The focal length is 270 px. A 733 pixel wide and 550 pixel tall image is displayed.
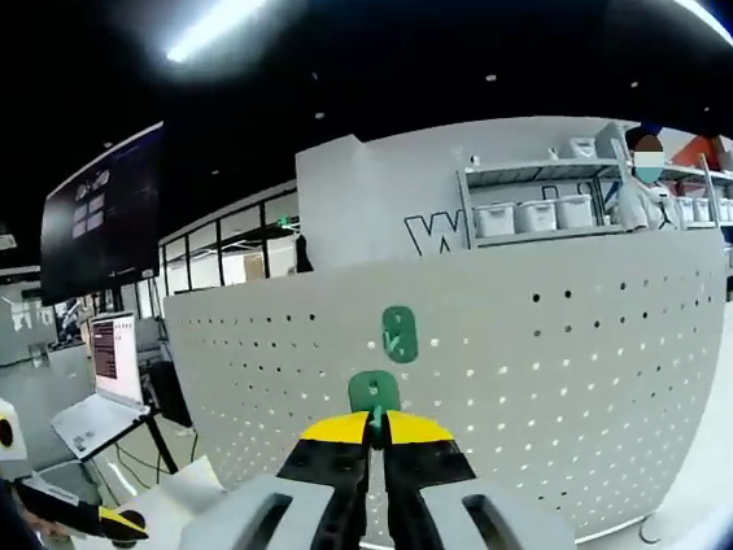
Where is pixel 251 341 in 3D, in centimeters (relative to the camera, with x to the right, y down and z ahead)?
(-12.1, 6.9, 26.3)

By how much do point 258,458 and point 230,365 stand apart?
138 mm

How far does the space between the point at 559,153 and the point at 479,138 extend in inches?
32.50

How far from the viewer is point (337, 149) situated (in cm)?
274.1

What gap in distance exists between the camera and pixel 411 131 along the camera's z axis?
256.2 centimetres

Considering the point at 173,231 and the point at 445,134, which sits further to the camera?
the point at 173,231

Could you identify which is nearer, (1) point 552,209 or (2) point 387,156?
(1) point 552,209

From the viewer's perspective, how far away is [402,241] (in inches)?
102.81

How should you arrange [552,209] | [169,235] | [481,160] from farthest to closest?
[169,235], [481,160], [552,209]

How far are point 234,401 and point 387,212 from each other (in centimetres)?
250.6

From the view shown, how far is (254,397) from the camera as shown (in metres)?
0.270

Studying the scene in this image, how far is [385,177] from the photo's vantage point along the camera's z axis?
2.638 m

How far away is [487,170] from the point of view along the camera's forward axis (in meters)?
1.893

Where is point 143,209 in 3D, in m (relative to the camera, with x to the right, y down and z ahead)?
(-0.459, -0.138, 0.413)

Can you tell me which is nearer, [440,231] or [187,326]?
[187,326]

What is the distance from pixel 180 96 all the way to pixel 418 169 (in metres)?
2.397

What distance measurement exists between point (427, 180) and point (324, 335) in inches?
100.98

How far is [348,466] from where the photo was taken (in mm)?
62

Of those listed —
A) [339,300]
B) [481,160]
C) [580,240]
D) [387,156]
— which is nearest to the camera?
[580,240]

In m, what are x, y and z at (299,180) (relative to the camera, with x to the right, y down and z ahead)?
(-0.750, -1.047, 2.860)

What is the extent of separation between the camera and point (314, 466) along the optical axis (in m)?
0.060

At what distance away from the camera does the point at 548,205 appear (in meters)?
1.742

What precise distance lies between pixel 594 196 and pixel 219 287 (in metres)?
3.134
